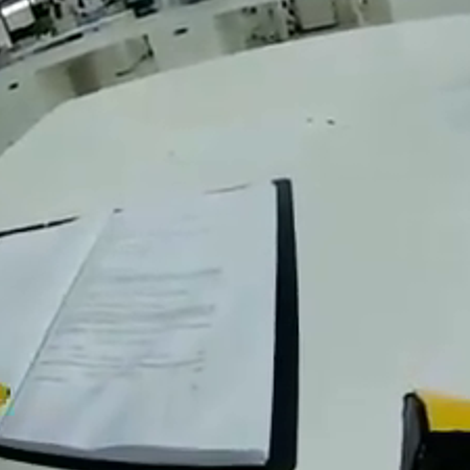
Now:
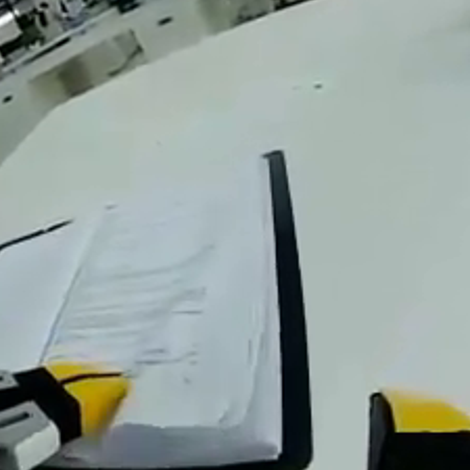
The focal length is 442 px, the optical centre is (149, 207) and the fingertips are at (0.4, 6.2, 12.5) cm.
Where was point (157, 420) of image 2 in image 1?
[154, 420]
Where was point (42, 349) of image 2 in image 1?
[41, 339]
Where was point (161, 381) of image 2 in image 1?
[162, 384]
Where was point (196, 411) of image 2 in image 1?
[194, 415]
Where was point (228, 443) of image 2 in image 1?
[222, 447]
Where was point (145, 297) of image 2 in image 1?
[148, 300]
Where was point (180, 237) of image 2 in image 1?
[187, 248]
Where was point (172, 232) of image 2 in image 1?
[179, 243]
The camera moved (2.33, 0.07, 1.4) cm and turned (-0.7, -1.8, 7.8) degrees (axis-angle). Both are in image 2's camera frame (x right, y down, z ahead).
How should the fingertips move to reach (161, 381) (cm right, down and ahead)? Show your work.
Same point in image 1: (162, 384)
Lens distortion: noticeable, but triangulation still works here
Corrected for the turn = (162, 384) rotated by (0.7, 1.8, -7.8) degrees = (199, 374)
Parallax in x = 199 - 161 = 38 px
Pixels from centre = 199 - 149 = 50 px
Depth = (focal length * move right - pixels from centre * move ahead) / parallax = (442 * 2.33 - 50 * 1.4) / 38 = (1029.86 - 70) / 38 = 959.86 / 38 = 25.3 cm
Right of the camera ~ 0.8 cm
Down from the camera ~ 10.5 cm
From the fingertips = (right, down, depth) - fingertips = (0.8, 10.5, 25.3) - (0.4, 6.2, 12.5) = (0.4, 4.3, 12.8) cm
Between the fingers? no
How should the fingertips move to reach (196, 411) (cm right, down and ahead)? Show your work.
Same point in image 1: (194, 415)
Lens distortion: noticeable, but triangulation still works here
Corrected for the turn = (194, 415) rotated by (0.7, 1.8, -7.8) degrees = (235, 400)
Parallax in x = 235 - 196 = 39 px
Pixels from centre = 235 - 149 = 86 px
Depth = (focal length * move right - pixels from centre * move ahead) / parallax = (442 * 2.33 - 86 * 1.4) / 39 = (1029.86 - 120.4) / 39 = 909.46 / 39 = 23.3 cm
Right of the camera ~ 2.7 cm
Down from the camera ~ 11.6 cm
From the fingertips = (right, down, depth) - fingertips = (2.7, 11.6, 23.3) - (0.4, 6.2, 12.5) = (2.3, 5.4, 10.8) cm
Between the fingers? no
